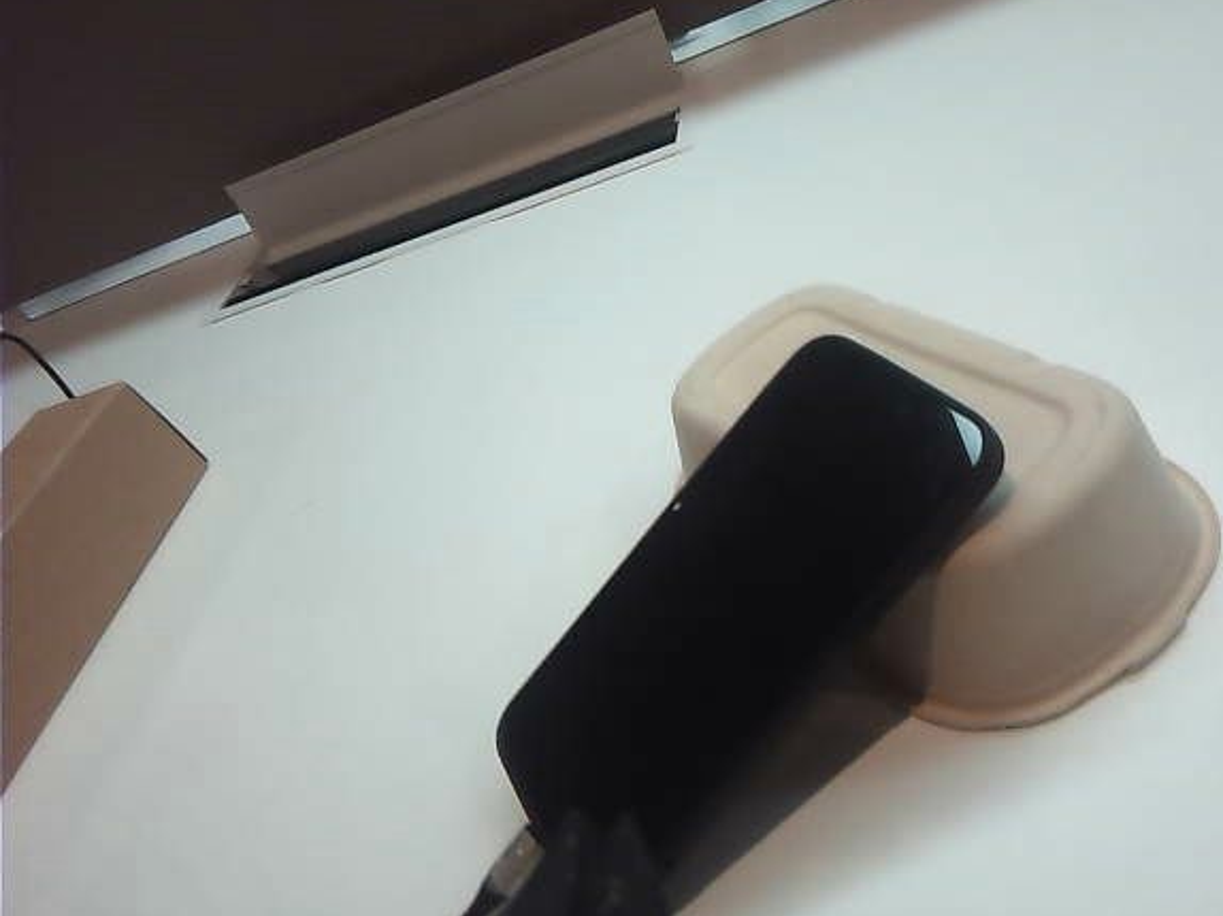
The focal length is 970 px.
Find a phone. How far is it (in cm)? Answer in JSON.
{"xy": [674, 714], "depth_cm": 26.0}
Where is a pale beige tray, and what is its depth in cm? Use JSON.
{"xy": [1081, 565], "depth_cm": 25.1}
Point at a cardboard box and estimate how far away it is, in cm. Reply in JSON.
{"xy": [96, 480], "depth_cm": 49.3}
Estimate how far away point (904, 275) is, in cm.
43.3
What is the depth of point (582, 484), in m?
0.413
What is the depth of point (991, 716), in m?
0.264
